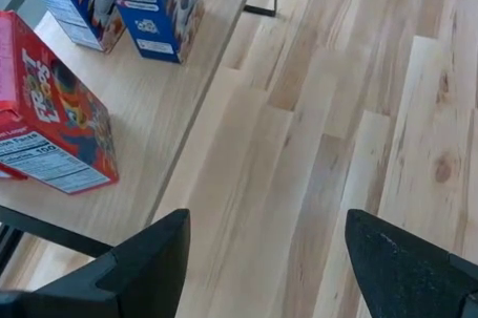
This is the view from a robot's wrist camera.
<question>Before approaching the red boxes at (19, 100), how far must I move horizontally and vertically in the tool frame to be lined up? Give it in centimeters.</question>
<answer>12.5 centimeters left / 2.8 centimeters up</answer>
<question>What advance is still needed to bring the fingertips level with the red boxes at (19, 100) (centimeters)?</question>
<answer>approximately 7.9 centimeters</answer>
